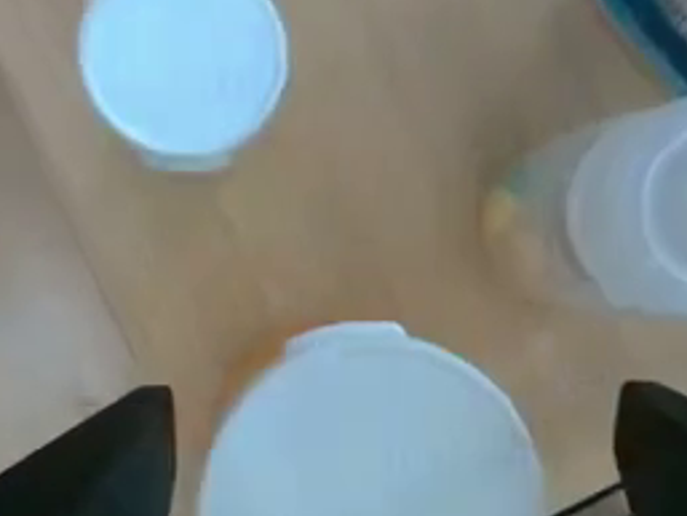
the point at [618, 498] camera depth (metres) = 0.19
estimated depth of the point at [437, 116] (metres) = 0.18
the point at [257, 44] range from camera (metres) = 0.11
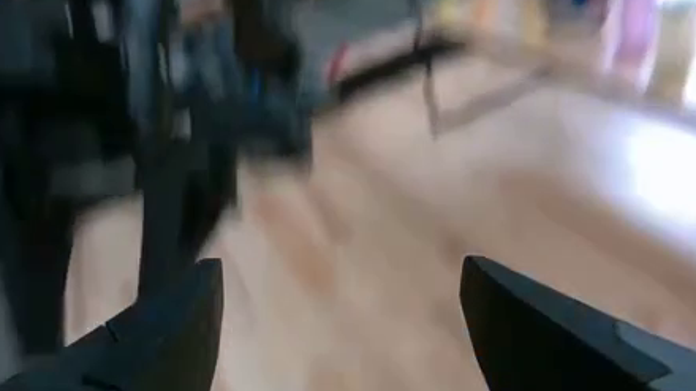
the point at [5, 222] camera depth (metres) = 0.21
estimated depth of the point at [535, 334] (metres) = 0.08
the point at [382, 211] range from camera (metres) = 0.57
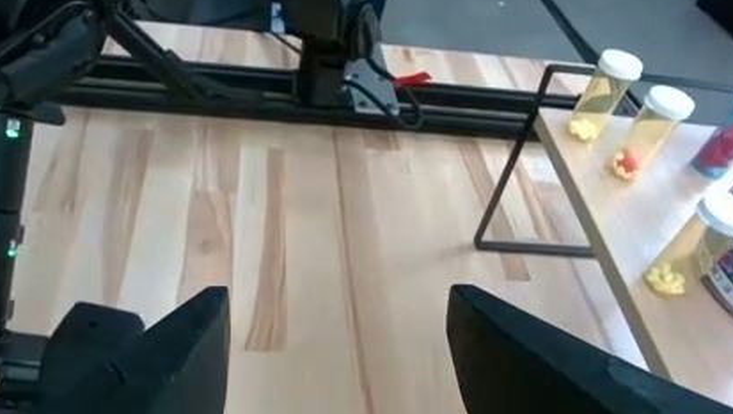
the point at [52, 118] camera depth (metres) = 0.29
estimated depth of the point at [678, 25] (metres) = 3.20
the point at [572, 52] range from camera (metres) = 2.79
